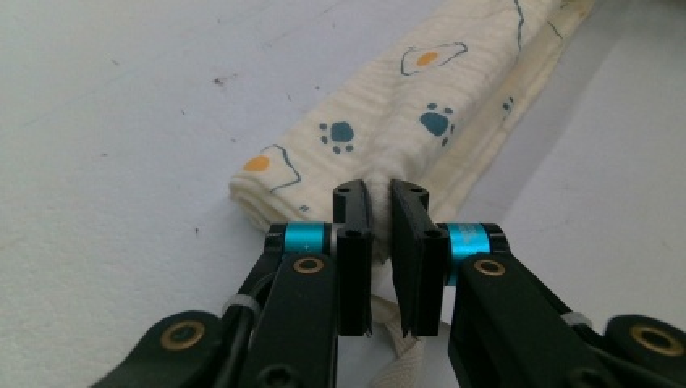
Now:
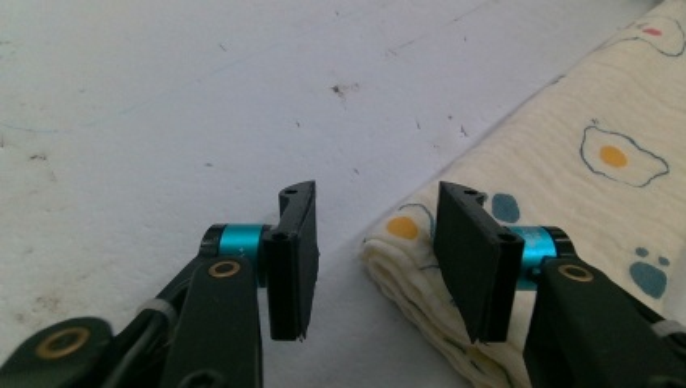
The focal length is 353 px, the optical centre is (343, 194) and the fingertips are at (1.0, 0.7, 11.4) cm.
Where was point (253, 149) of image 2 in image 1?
[144, 137]
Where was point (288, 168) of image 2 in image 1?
[175, 147]
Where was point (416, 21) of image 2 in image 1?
[290, 17]
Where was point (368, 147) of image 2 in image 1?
[244, 121]
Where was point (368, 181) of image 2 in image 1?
[244, 146]
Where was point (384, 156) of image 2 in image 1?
[258, 125]
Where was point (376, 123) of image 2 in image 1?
[252, 102]
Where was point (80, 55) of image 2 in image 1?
out of view
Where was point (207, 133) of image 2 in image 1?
[102, 130]
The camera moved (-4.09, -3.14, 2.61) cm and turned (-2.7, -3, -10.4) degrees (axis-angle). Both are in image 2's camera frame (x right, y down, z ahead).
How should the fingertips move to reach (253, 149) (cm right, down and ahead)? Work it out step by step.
In image 1: (144, 137)
Lens distortion: small
Without the rotation = (144, 137) rotated by (2.7, 3, 10.4) degrees = (180, 89)
Shift in x = 180 − 253 = -73 px
Pixels from centre = 180 − 343 = -163 px
Depth = (focal length × move right − pixels from centre × move ahead) / shift = (353 × (-4.09) − (-163) × 2.61) / (-73) = (-1443.77 − (-425.43)) / (-73) = -1018.34 / (-73) = 13.9 cm
Right of the camera = (x − centre x) × depth / focal length = (253 − 343) × 13.9 / 353 = -3.5 cm
Down from the camera = (y − centre y) × depth / focal length = (149 − 194) × 13.9 / 353 = -1.8 cm
From the fingertips = (right, down, depth) − fingertips = (-3.5, -1.8, 13.9) − (1.0, 0.7, 11.4) = (-4.5, -2.5, 2.5) cm
Between the fingers? no
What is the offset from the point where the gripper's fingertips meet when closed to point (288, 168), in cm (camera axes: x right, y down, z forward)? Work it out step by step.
In image 1: (175, 147)
Lens distortion: small
Without the rotation = (175, 147) rotated by (2.7, 3, 10.4) degrees = (208, 104)
Shift in x = 208 − 288 = -80 px
Pixels from centre = 208 − 343 = -135 px
Depth = (focal length × move right − pixels from centre × move ahead) / shift = (353 × (-4.09) − (-135) × 2.61) / (-80) = (-1443.77 − (-352.35)) / (-80) = -1091.42 / (-80) = 13.6 cm
Right of the camera = (x − centre x) × depth / focal length = (288 − 343) × 13.6 / 353 = -2.1 cm
Down from the camera = (y − centre y) × depth / focal length = (168 − 194) × 13.6 / 353 = -1.0 cm
From the fingertips = (right, down, depth) − fingertips = (-2.1, -1.0, 13.6) − (1.0, 0.7, 11.4) = (-3.1, -1.7, 2.2) cm
Between the fingers? no
